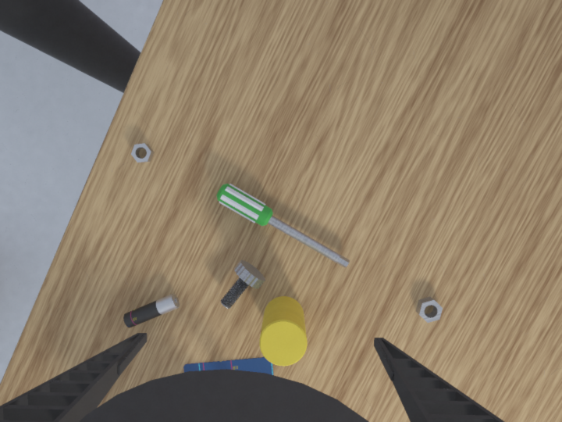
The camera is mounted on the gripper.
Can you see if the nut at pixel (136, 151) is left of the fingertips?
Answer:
Yes
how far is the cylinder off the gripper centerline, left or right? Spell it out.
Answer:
Right one centimetre
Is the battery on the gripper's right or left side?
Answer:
Left
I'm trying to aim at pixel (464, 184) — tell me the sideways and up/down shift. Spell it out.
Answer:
Right seventeen centimetres / up six centimetres
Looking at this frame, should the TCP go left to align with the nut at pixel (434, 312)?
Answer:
No
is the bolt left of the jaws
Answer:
Yes
